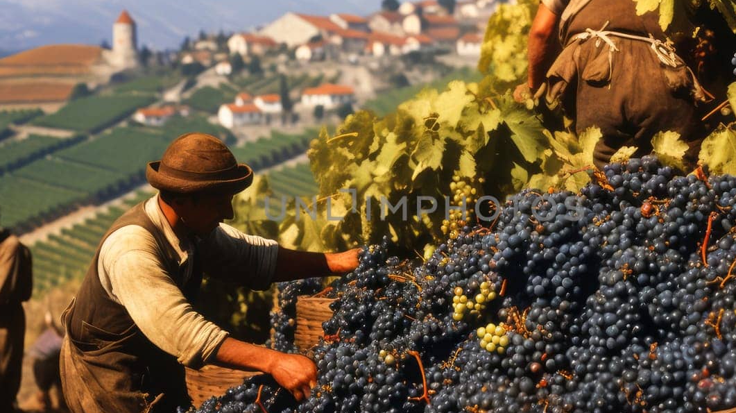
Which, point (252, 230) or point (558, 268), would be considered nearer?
point (558, 268)

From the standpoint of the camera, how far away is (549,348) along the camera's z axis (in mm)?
2225

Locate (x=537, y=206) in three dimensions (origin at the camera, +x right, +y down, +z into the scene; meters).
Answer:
(0.50, 0.00, 2.42)

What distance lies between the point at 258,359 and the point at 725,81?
2386mm

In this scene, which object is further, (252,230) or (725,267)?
(252,230)

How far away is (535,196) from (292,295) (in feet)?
4.97

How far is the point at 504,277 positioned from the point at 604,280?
11.2 inches

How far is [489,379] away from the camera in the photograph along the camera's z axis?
229cm

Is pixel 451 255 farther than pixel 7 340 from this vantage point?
No

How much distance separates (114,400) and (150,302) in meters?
0.62

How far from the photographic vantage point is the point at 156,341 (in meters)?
2.78

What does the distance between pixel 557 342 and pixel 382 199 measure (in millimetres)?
1572

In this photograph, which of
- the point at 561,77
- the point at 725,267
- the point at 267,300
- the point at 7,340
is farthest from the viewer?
the point at 7,340

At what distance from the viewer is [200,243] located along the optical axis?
3215mm

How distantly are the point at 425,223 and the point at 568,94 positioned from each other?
877mm

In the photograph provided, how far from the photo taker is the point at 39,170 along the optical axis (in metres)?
81.6

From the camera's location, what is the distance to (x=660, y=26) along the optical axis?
3.33 m

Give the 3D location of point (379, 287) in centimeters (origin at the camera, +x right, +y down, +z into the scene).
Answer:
(4, 29, 292)

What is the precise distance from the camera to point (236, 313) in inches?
180

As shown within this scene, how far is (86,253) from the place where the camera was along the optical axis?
66.8m

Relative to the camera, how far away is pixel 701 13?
11.5 ft

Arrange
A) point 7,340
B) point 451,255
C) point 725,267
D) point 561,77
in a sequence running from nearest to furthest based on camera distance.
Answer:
point 725,267 < point 451,255 < point 561,77 < point 7,340

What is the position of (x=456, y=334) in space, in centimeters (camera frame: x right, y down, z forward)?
(27, 39, 251)
